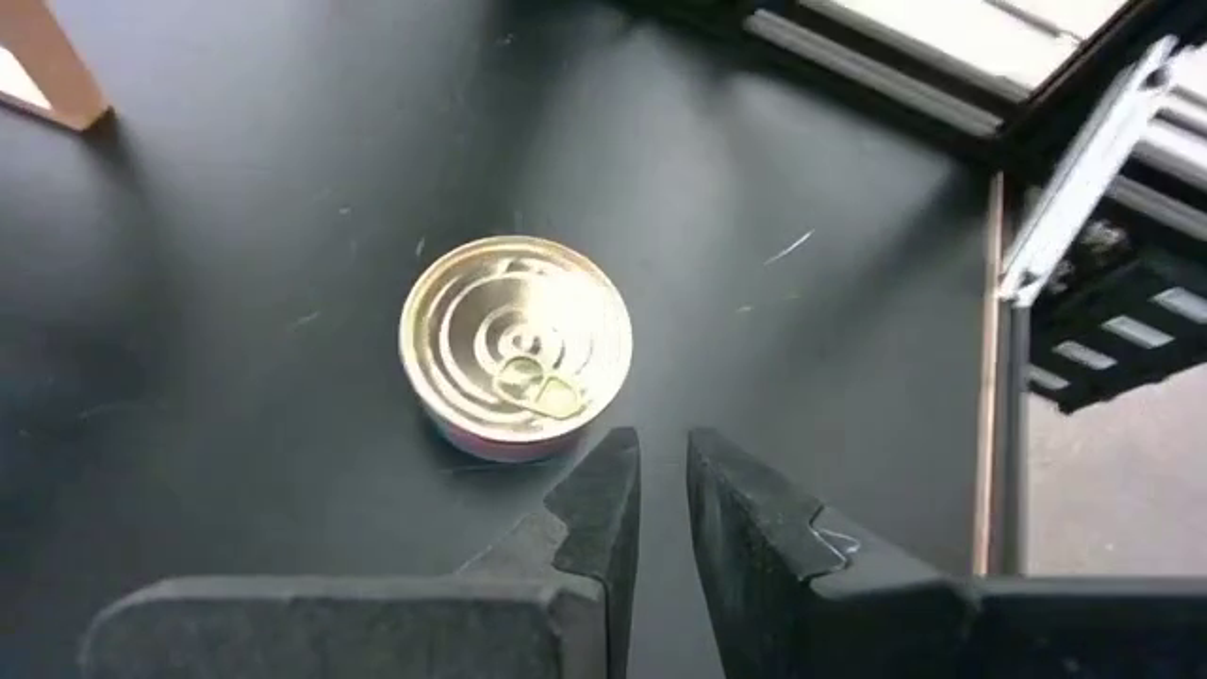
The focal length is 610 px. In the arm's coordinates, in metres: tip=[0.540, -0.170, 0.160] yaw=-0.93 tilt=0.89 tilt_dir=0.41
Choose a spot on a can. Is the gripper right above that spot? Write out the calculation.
Can: at (513, 327)
Spot straight below the gripper: (533, 577)
Offset right in the image ≈ -0.019 m
Offset up in the image ≈ 0.083 m
Image right, in the arm's axes = (cos(yaw), sin(yaw)) = (cos(-0.93), sin(-0.93)) = (0.598, -0.802)
Image up, in the arm's axes = (-sin(yaw), cos(yaw)) = (0.802, 0.598)
Move = offset right * image right + offset up * image up = -0.019 * (0.598, -0.802) + 0.083 * (0.802, 0.598) = (0.055, 0.065) m
Goal = tip + move = (0.540, -0.170) + (0.055, 0.065) = (0.595, -0.105) m
Distance to move = sqrt(0.055^2 + 0.065^2) = 0.085 m
Lined up (within 0.02 m)? 0.085 >= 0.02, so no
